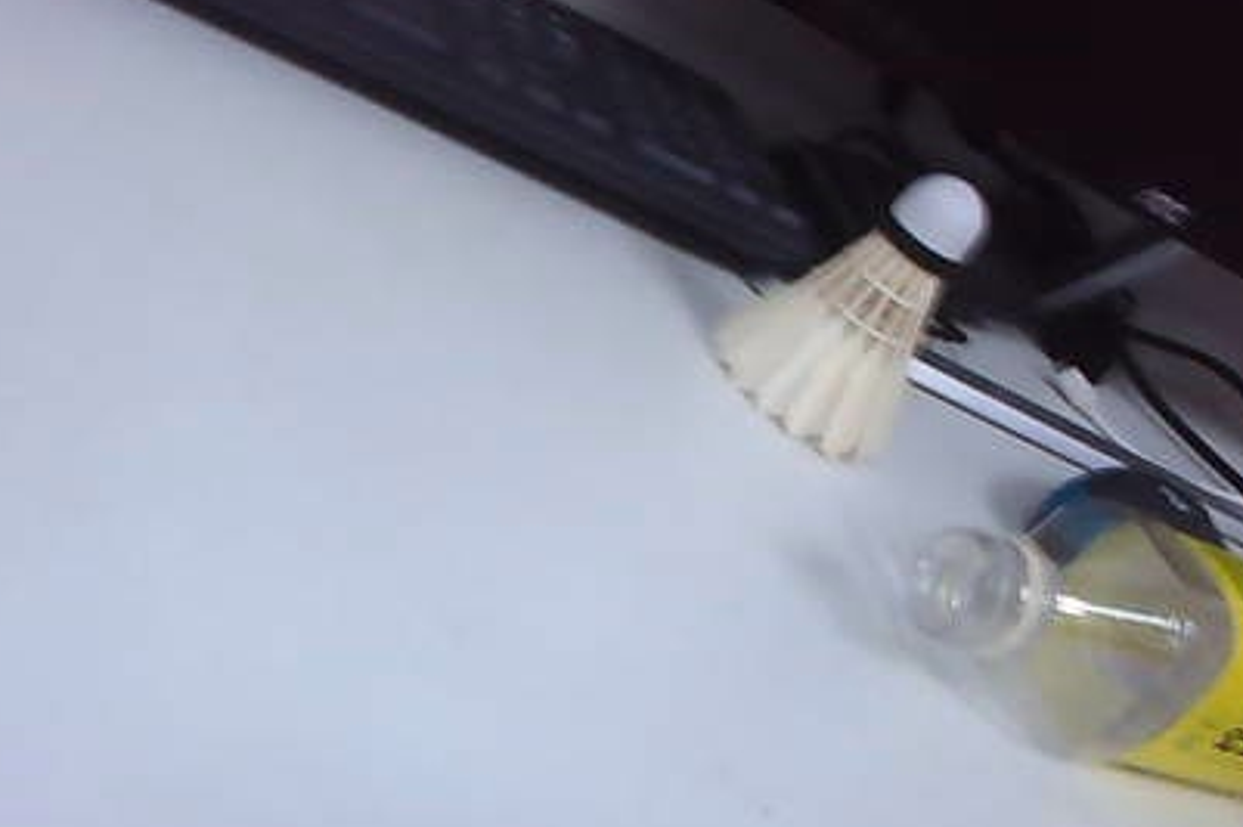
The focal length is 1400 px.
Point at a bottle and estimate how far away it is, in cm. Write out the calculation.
Position in the image: (1154, 651)
Edge pixels: (1112, 760), (1200, 542)
Span in the image = sqrt((1200 - 1112)^2 + (760 - 542)^2) = 235 px
Real span: about 6.2 cm
Depth = focal length * real span / span in the image = 1400 * 6.2 / 235 = 36.9 cm
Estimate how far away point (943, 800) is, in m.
0.330
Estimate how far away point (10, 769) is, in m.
0.201
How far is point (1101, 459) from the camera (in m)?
0.569
